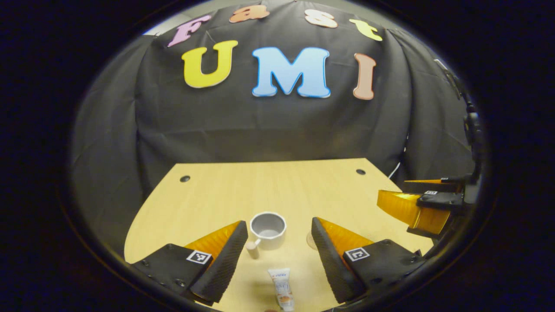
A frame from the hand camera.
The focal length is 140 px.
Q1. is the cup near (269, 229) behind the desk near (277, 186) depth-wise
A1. no

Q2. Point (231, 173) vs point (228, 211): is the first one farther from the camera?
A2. yes

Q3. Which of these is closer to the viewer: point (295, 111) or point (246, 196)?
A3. point (246, 196)

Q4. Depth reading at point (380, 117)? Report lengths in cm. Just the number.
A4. 57.7

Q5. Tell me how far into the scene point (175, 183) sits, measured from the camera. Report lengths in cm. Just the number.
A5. 46.8

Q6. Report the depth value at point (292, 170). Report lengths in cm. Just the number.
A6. 59.8

